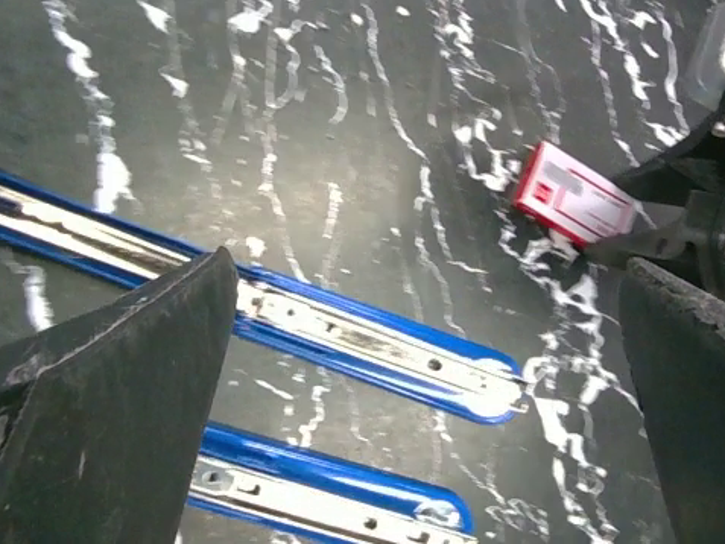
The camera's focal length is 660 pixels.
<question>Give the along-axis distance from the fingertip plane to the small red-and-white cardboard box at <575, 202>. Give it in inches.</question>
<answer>about 5.7 in</answer>
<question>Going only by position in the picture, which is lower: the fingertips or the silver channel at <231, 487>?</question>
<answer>the silver channel at <231, 487></answer>
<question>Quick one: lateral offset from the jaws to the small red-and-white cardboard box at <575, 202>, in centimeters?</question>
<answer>right by 8.2 cm</answer>
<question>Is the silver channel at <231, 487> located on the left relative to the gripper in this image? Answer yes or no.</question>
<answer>yes</answer>
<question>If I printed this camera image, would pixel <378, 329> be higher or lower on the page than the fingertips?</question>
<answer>lower</answer>
